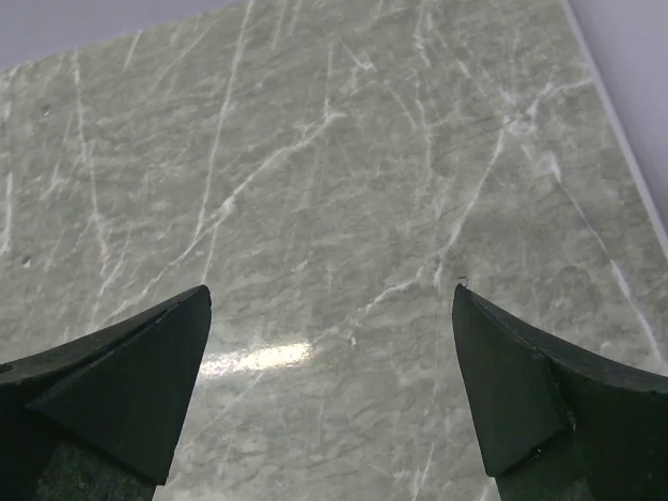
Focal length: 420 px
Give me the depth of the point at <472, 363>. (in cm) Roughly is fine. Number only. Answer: 12
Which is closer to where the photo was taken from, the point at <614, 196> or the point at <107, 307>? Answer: point at <614, 196>
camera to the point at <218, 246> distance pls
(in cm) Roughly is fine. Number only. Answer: 41
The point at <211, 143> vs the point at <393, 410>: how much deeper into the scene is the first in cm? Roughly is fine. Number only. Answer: 12
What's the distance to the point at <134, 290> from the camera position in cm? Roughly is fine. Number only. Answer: 42
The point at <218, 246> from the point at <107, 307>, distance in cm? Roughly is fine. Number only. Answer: 13
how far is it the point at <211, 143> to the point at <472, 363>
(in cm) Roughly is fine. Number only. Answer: 40
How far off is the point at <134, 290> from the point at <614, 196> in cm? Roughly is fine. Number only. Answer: 45
